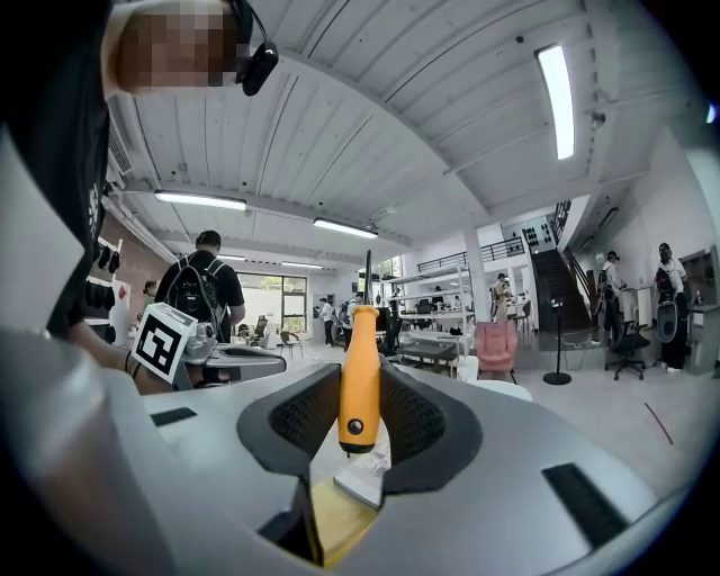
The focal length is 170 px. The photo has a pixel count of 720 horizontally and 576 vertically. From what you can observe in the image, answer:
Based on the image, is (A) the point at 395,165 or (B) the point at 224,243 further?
(B) the point at 224,243

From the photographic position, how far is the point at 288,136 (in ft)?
4.44

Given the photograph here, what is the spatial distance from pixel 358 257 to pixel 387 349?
3127 millimetres

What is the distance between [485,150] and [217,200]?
3262 millimetres

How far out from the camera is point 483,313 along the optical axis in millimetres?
2588

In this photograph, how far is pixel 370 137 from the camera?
1451mm

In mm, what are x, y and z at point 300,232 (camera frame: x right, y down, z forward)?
(-1334, -1162, 3649)

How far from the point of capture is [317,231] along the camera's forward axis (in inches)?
142.90

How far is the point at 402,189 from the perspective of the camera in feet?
7.59

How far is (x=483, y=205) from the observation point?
2.27 meters

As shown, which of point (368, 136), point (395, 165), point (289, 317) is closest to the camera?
point (368, 136)

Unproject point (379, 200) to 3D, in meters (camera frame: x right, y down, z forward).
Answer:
(0.310, -1.343, 2.598)

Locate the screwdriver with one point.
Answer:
(358,384)

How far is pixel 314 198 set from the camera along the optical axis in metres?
2.47

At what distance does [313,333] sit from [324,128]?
5.29 meters

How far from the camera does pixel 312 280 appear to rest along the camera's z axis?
5382 millimetres

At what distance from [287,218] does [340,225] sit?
3.940ft

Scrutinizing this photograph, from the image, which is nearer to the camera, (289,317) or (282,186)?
(282,186)
